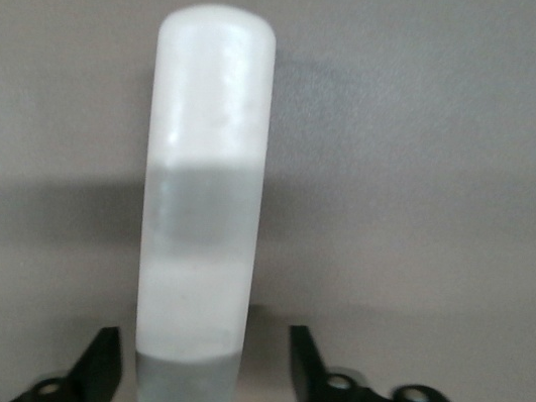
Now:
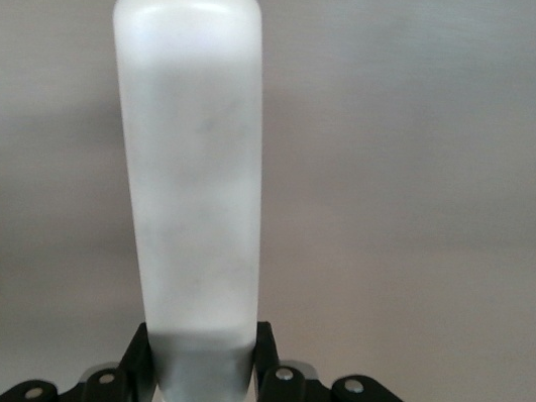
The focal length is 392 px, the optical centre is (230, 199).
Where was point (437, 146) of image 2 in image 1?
[99, 116]
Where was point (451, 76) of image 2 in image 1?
[110, 8]
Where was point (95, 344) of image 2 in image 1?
out of view
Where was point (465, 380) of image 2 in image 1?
out of view
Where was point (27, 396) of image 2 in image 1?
on the gripper
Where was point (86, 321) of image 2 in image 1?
out of view
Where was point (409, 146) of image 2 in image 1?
[59, 113]
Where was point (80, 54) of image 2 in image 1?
out of view
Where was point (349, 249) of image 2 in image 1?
out of view
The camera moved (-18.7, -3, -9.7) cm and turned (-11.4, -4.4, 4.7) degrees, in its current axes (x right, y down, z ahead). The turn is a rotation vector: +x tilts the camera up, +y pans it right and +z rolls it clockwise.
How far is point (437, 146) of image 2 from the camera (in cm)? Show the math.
Same point in image 1: (99, 116)
Lens distortion: small
With the camera's turn undone = (99, 116) rotated by (11.4, 4.4, -4.7) degrees = (115, 43)
Disparity in x = 115 - 437 = -322 px
Pixels from centre = 115 - 230 = -115 px
Depth = (focal length * move right - pixels from centre * move ahead) / disparity = (392 * (-18.7) - (-115) * (-9.7)) / (-322) = (-7330.4 - 1115.5) / (-322) = -8445.9 / (-322) = 26.2 cm
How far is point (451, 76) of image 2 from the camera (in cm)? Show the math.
Same point in image 1: (110, 8)
Lens distortion: small
With the camera's turn undone = (110, 8) rotated by (11.4, 4.4, -4.7) degrees = (109, -83)
Disparity in x = 109 - 451 = -342 px
Pixels from centre = 109 - 230 = -121 px
Depth = (focal length * move right - pixels from centre * move ahead) / disparity = (392 * (-18.7) - (-121) * (-9.7)) / (-342) = (-7330.4 - 1173.7) / (-342) = -8504.1 / (-342) = 24.9 cm
